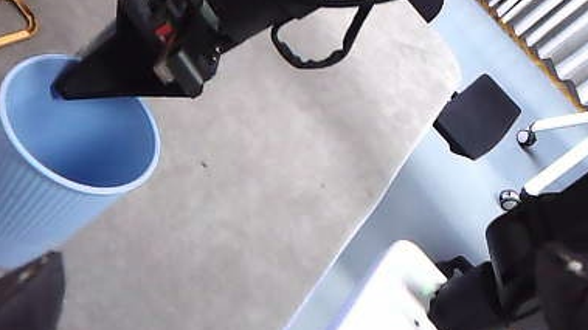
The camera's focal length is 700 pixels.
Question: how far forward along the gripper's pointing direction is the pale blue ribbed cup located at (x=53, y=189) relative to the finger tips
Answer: About 18.9 cm.

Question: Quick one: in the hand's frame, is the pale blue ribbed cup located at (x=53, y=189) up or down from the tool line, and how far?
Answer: Down 7.2 cm.

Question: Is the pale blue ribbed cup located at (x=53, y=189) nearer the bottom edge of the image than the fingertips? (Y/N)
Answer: N.

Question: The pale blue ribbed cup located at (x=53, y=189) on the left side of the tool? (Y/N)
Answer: Y.

